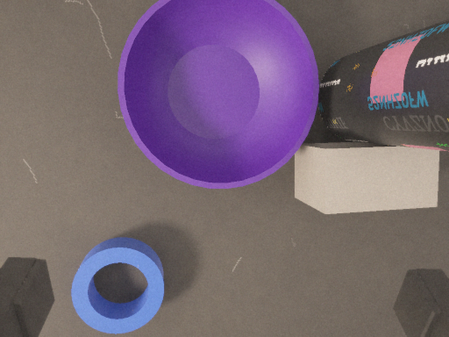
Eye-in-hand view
<question>What planar move lines the claw up with the roll of tape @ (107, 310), no forward motion? I need it in cm.</question>
<answer>7 centimeters to the left, then 10 centimeters down.</answer>
<question>Could you tell me how far to the left or right the can is from the fingers? I need it in cm.</question>
<answer>7 centimeters to the right.</answer>
<question>by how far is the can above or below the gripper axis in the wrist cam image
I need it in cm.</question>
<answer>3 centimeters up.</answer>
<question>What is the Euclidean distance from the gripper fingertips to the block? I need it in cm.</question>
<answer>12 centimeters.</answer>
<question>Could you work out the full three-part move from my fingertips to the bowl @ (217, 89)? I need it in cm.</question>
<answer>0 centimeters to the left, then 1 centimeter up, then 14 centimeters forward.</answer>
<question>From the fingertips, how far forward (along the gripper axis) is the can? I need it in cm.</question>
<answer>7 centimeters.</answer>
